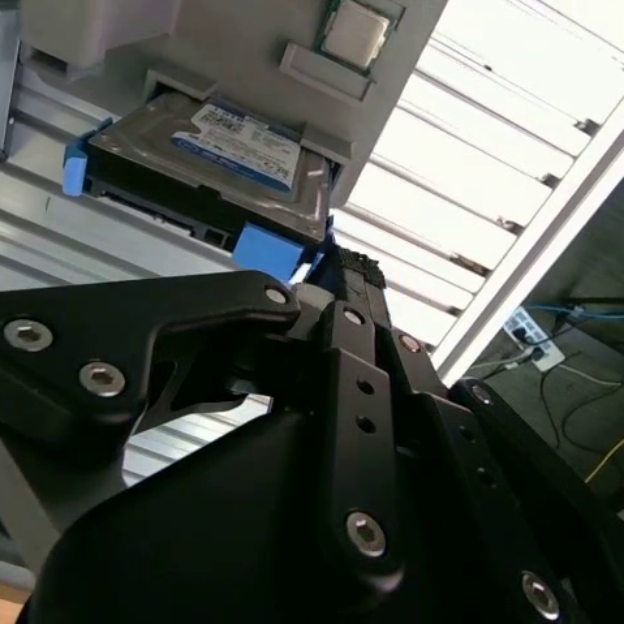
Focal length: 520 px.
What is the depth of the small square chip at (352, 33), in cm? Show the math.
Real size ~ 3.4 cm
Opposite edges: (328, 21), (380, 47)
Size in the image = sqrt((380 - 328)**2 + (47 - 21)**2) = 58 px
Distance from the camera = focal length * real size / size in the image = 520 * 3.4 / 58 = 30.5 cm
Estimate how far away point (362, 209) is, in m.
0.374
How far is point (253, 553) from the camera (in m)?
0.062
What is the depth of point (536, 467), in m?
0.099
